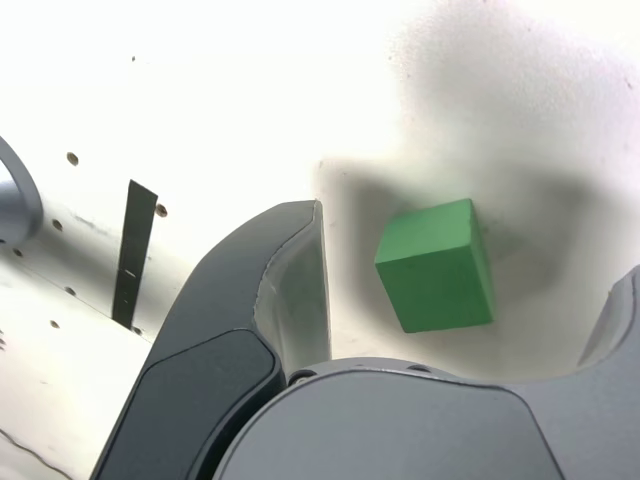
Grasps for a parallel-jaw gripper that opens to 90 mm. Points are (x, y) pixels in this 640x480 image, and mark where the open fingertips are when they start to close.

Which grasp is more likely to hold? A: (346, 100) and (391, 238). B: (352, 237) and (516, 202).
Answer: B

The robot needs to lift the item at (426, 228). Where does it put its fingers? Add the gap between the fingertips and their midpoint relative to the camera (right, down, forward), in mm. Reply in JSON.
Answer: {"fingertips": [[365, 264], [522, 232]], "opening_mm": 74, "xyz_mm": [56, 4, 184]}

